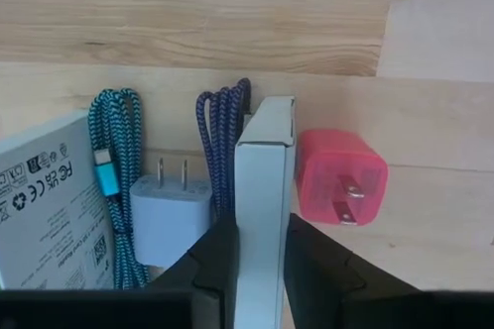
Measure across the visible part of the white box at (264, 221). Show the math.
Actual size ≈ 1.5 cm
Endpoints: (236, 221), (287, 221)
Size in pixels = 287 − 236 = 51 px
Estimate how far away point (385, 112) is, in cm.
15.9
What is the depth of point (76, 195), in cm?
15.7
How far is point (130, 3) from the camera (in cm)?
15.3
